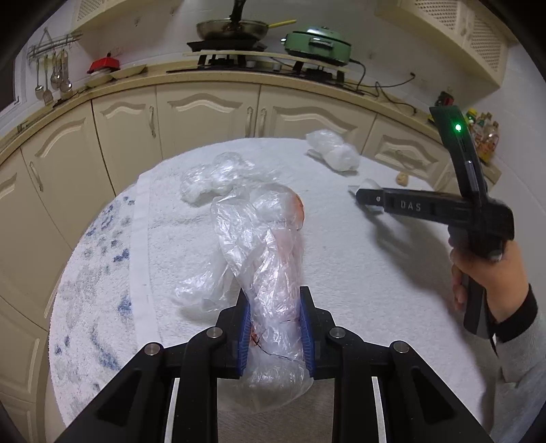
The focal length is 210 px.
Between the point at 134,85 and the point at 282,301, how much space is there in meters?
1.010

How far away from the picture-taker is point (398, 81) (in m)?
0.901

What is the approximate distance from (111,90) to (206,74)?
500 millimetres

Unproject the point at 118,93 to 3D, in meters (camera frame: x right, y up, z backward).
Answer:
(-0.686, 0.624, -0.636)

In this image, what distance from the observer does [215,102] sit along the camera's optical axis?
27.11 inches

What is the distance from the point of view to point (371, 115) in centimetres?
63.6

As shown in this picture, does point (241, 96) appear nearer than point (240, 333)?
No

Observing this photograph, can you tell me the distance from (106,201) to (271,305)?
139.3 cm

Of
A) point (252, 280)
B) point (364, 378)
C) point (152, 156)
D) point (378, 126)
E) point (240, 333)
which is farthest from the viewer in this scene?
point (152, 156)

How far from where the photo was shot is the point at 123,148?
86.9 centimetres

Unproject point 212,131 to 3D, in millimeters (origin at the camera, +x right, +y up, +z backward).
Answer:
(-236, 406, -786)

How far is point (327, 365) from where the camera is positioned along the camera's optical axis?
2.60 inches

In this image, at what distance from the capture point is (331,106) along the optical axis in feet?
2.127

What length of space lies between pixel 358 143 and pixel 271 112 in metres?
0.350

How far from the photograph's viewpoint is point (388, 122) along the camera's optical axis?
2.097 ft

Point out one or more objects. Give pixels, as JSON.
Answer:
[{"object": "clear bag", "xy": [270, 266]}]

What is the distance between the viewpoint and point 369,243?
0.234m

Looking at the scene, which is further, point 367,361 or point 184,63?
point 184,63
